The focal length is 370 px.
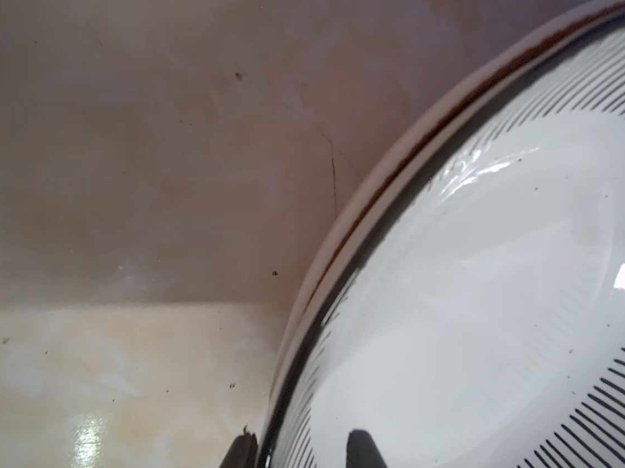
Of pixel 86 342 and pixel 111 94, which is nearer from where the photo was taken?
pixel 111 94

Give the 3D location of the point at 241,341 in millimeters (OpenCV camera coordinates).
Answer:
(-26, 37, 135)

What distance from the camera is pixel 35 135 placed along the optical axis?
0.091m

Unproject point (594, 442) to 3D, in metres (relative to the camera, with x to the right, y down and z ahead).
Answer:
(0.130, 0.091, 0.174)

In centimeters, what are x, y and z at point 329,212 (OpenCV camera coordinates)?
(0.5, -0.6, 12.4)

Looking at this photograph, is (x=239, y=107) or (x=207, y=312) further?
(x=207, y=312)

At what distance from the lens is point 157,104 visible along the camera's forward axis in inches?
3.80

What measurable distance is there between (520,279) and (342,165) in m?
0.080

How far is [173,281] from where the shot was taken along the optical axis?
117 mm

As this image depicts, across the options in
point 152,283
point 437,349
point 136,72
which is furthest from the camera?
point 437,349

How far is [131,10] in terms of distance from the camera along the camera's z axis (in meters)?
0.087

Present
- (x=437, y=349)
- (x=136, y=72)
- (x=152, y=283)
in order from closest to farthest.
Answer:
(x=136, y=72) < (x=152, y=283) < (x=437, y=349)

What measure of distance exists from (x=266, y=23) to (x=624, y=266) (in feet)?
0.544

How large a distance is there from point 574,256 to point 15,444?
213mm

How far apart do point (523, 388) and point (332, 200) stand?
13.2cm

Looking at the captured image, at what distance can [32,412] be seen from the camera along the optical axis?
120 mm

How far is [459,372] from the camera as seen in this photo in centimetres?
15.3

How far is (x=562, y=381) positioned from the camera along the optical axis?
6.95 inches

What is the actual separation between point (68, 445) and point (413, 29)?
17.3cm

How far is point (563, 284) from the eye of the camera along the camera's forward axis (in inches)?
6.02

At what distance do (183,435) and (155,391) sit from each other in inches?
0.98

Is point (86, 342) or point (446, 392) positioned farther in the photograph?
point (446, 392)

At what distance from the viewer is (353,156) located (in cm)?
11.9
